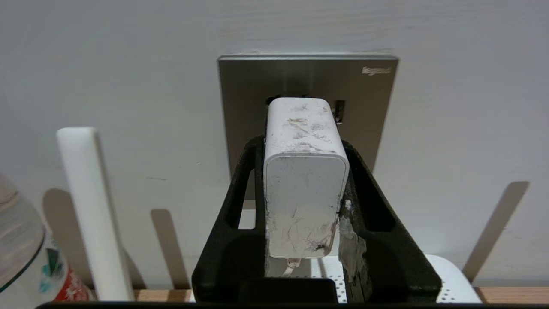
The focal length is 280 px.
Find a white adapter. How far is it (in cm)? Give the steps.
Position in the image: (304, 180)
Endpoints: (263, 178), (347, 180)
Size in the image = sqrt((347 - 263)^2 + (180 - 178)^2) = 84 px
Physical size: about 3.0 cm
Distance = focal length * physical size / size in the image = 280 * 3.0 / 84 = 10.0 cm
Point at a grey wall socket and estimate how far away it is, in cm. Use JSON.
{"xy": [257, 86], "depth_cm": 13.3}
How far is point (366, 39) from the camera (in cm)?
13.2
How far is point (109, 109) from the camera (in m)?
0.151
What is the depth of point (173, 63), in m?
0.138
